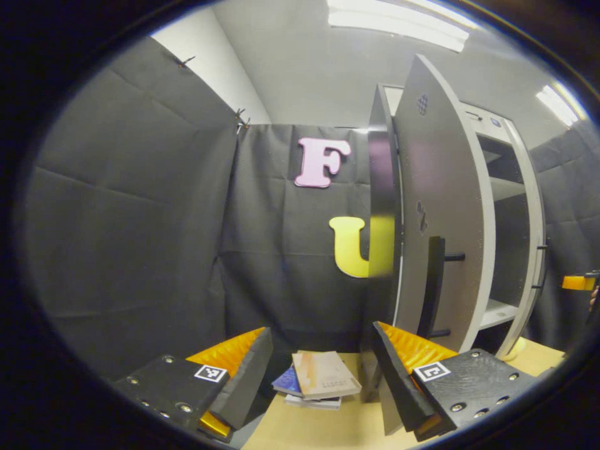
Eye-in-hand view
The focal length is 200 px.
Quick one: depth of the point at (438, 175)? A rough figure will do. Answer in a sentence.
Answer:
The range from the camera to the point at (438, 175) is 0.23m.
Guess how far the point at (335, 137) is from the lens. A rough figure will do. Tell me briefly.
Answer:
Measured from the camera, the point at (335, 137) is 1.06m away.
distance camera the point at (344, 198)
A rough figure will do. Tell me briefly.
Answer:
The point at (344, 198) appears at a camera distance of 0.99m.
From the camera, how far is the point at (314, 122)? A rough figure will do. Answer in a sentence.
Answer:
Judging by eye, the point at (314, 122) is 2.43m from the camera.
